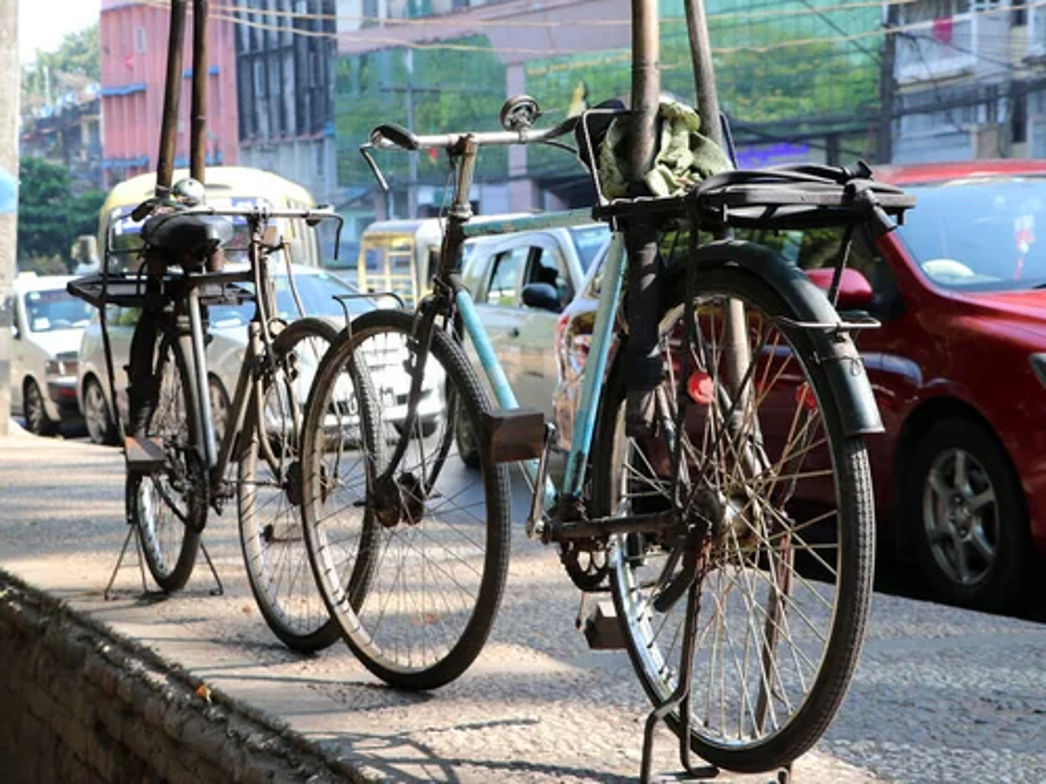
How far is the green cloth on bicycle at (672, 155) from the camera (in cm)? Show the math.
Edge pixels: (602, 194), (721, 146)
True span: about 27.9 cm
Span in the image = sqrt((721 - 602)^2 + (194 - 146)^2) = 128 px
Focal length: about 1850 px
Distance = focal length * true span / span in the image = 1850 * 27.9 / 128 = 403.2 cm
